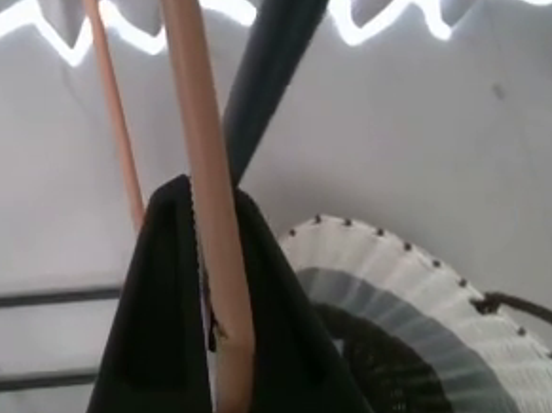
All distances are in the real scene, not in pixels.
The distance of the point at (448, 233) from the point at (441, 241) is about 2 cm.
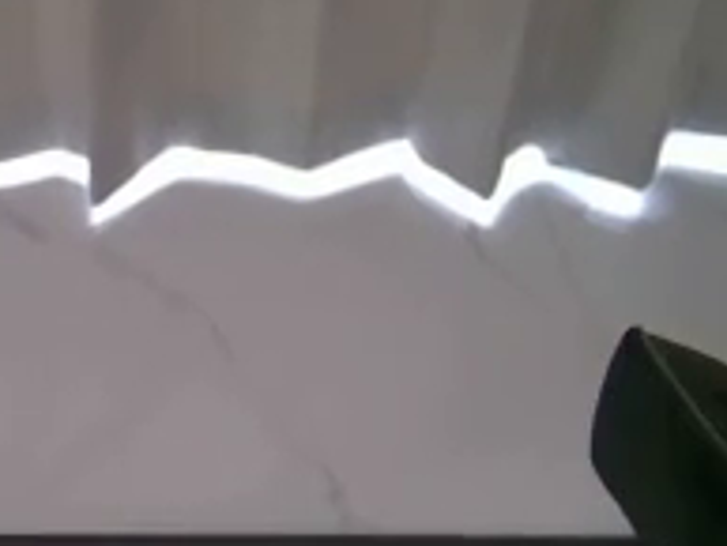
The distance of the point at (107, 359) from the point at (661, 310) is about 54 cm.
